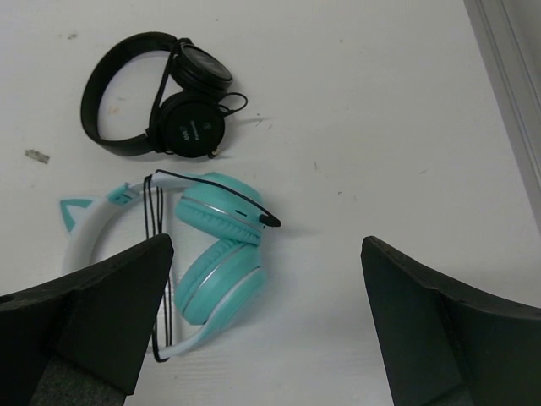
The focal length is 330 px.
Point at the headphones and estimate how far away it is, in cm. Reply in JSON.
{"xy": [187, 126], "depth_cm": 33.9}
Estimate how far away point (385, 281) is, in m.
0.117
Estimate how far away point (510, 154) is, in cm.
38.3
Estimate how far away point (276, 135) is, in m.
0.386
